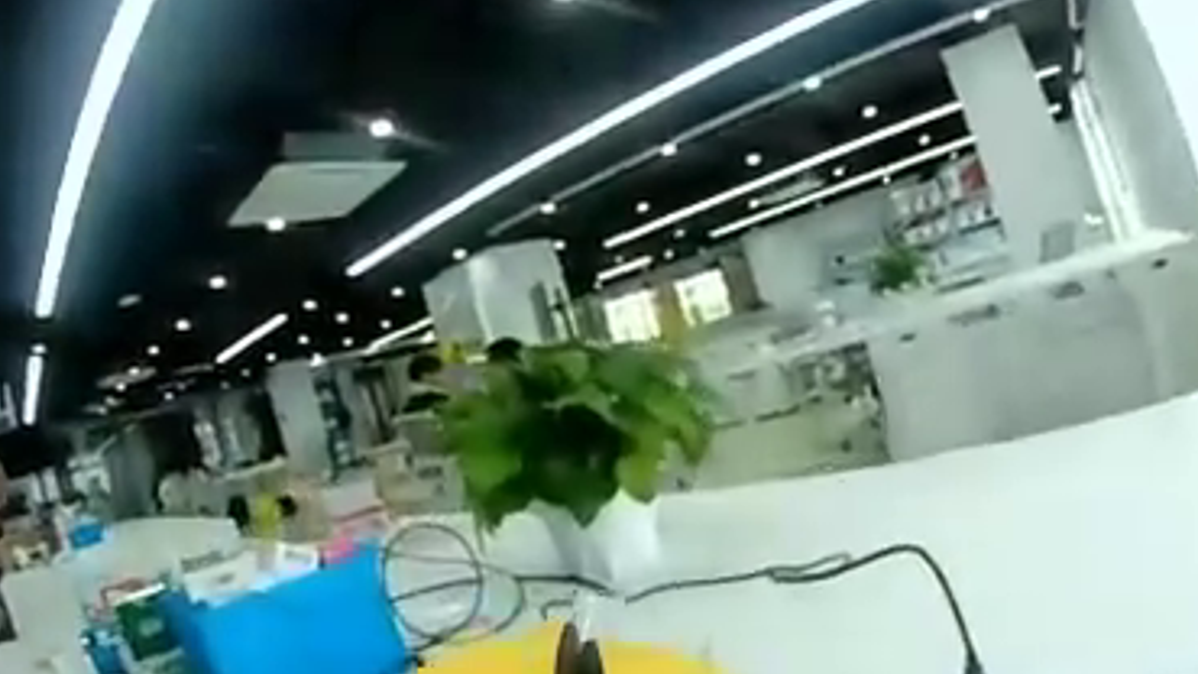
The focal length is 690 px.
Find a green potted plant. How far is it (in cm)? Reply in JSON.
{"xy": [568, 432], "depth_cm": 77.2}
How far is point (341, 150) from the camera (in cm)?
379.1
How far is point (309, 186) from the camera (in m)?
3.93
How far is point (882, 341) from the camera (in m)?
2.85
